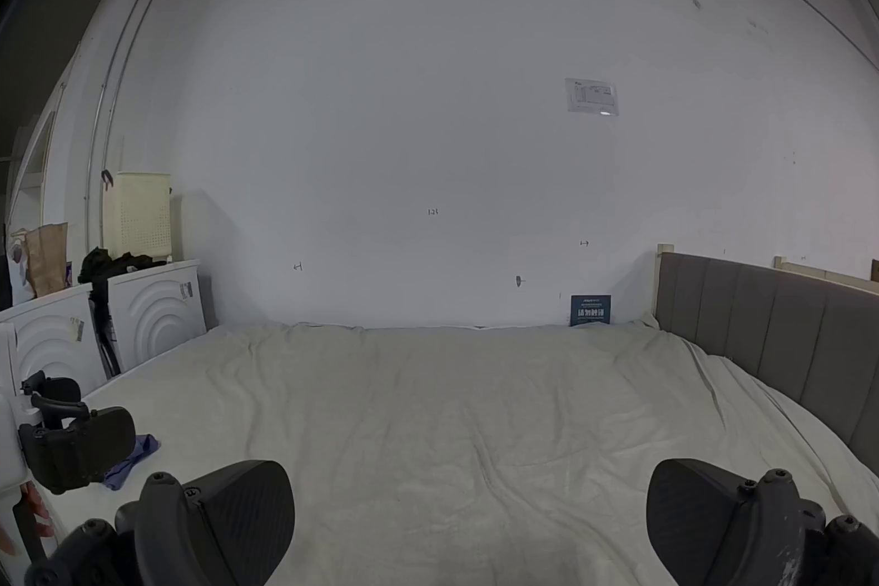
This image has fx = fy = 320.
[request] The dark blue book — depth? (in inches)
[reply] 50.4
